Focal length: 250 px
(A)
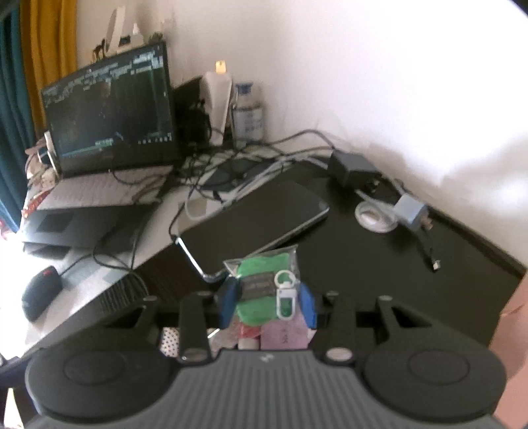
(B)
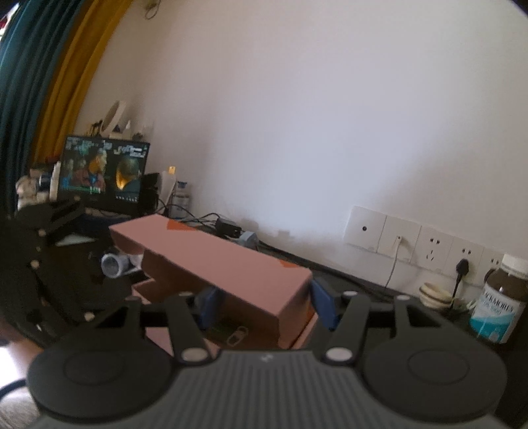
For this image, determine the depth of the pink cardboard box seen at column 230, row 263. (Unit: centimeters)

14.4cm

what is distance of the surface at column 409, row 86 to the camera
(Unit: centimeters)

43.4cm

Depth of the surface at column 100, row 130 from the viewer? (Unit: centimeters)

98.9cm

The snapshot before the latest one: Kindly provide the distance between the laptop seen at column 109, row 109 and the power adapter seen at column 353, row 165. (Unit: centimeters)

45.4cm

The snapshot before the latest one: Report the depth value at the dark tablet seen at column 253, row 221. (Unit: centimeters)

27.3cm

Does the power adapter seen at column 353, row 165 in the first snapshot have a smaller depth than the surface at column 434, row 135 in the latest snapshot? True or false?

true

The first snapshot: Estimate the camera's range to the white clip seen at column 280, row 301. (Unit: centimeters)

12.4cm

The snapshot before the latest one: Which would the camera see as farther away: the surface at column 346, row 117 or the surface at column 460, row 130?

the surface at column 346, row 117

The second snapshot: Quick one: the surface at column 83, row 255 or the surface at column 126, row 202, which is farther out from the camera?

the surface at column 126, row 202

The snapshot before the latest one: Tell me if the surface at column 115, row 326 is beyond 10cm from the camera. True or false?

false

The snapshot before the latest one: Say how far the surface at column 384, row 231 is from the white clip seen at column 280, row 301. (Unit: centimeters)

19.6cm

